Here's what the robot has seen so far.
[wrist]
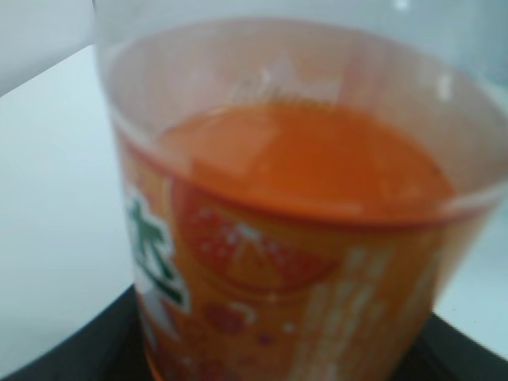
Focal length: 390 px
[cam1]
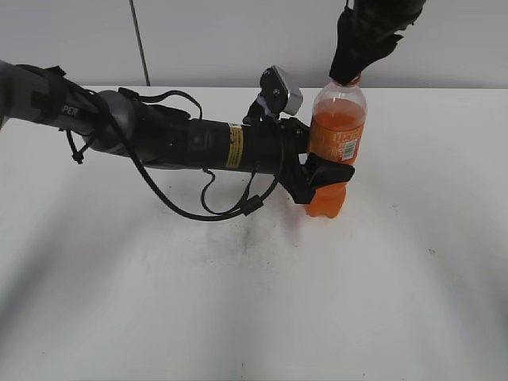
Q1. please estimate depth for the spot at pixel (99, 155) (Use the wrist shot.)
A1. Roughly 0.345 m

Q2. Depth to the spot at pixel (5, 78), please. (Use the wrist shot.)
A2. Roughly 0.462 m

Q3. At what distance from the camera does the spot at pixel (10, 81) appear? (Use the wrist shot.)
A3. Roughly 0.467 m

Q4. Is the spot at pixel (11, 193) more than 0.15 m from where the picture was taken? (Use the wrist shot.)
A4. Yes

